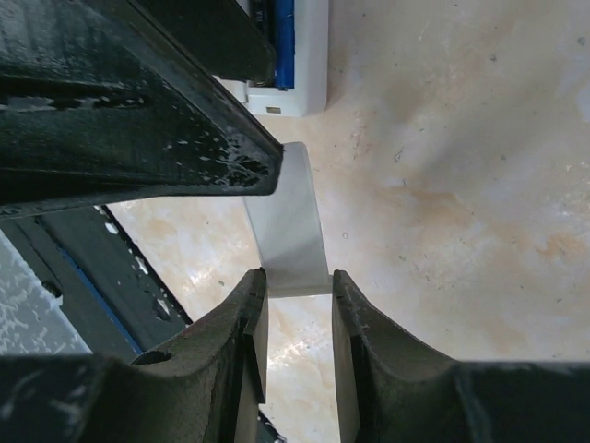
**From where this photo was taken, how far away is point <163, 174> (inches)? No need to be exact.**
Roughly 4 inches

**Which is the more faraway one, point <465, 320> or point <471, 97>?**
Point <465, 320>

**Say the depth of point <138, 55>. [inches] No need to be exact.**
Roughly 3 inches

**What distance separates point <429, 337> from the camera (inches)? No need to be exact.**
Roughly 7 inches

